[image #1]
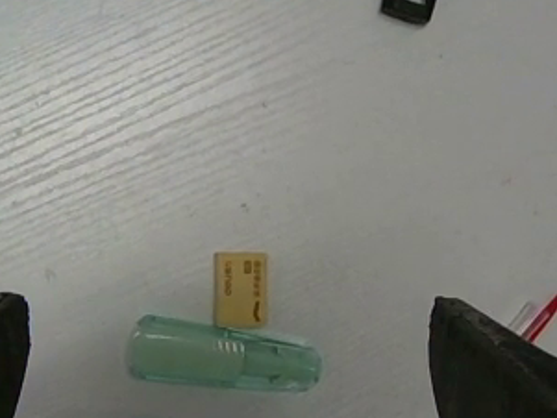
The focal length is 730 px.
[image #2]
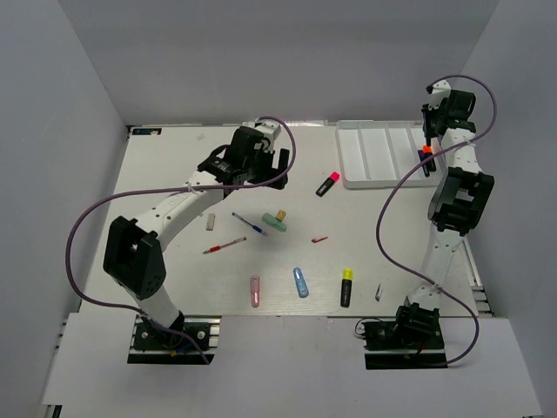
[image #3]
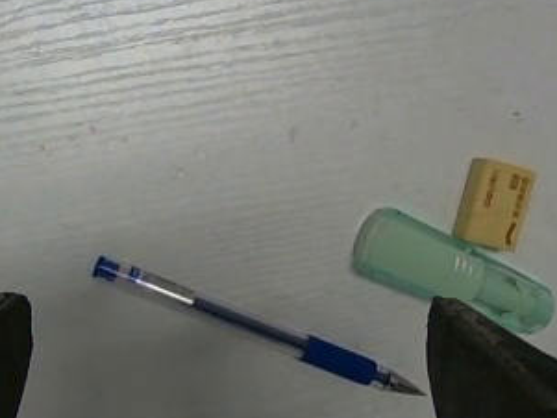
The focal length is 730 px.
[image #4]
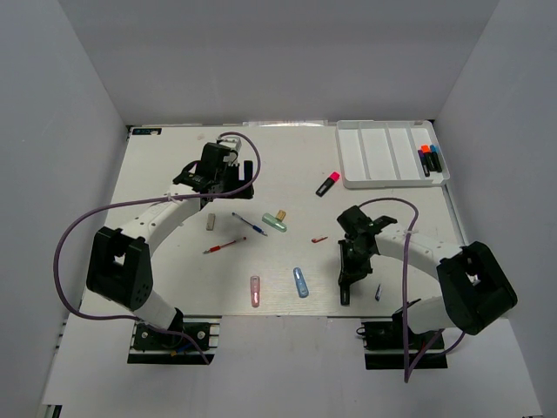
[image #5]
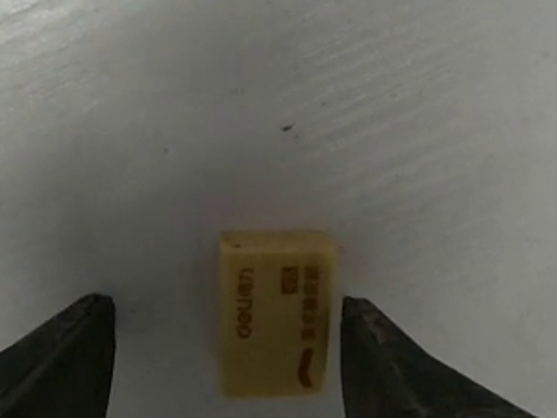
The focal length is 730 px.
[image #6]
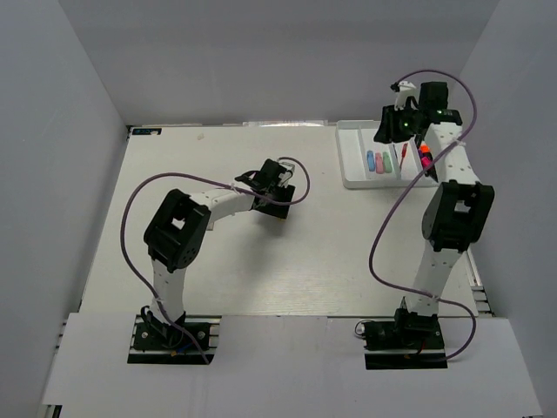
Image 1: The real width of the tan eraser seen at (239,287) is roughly 2.3 centimeters.
